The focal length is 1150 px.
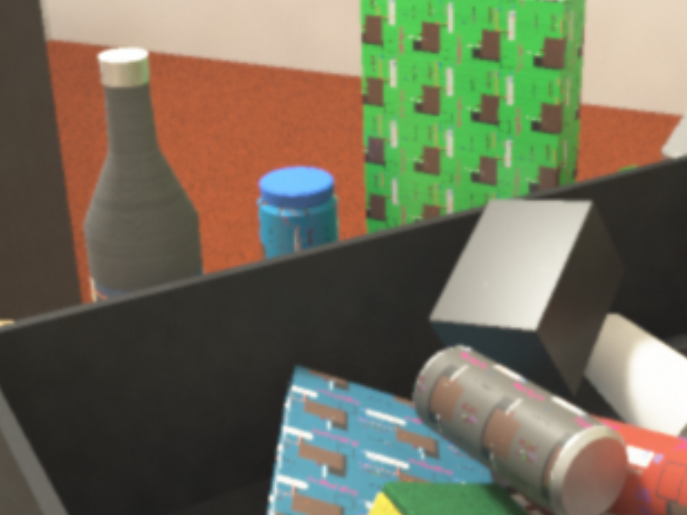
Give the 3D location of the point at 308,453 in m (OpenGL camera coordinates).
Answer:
(-0.019, -0.113, -0.672)

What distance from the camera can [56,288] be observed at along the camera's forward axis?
234.7 centimetres

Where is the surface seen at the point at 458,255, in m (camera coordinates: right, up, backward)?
(0.085, 0.002, -0.846)

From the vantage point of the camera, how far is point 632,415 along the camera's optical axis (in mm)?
717

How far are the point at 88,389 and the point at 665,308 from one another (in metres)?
0.499

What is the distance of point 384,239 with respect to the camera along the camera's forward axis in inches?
31.84

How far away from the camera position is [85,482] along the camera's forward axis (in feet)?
2.518

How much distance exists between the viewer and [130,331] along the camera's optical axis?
74.2 centimetres

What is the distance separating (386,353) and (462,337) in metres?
0.124

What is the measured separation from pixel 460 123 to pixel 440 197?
0.242ft

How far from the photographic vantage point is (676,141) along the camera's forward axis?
2.331m

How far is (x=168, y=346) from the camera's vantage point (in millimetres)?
759

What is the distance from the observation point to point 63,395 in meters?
0.737
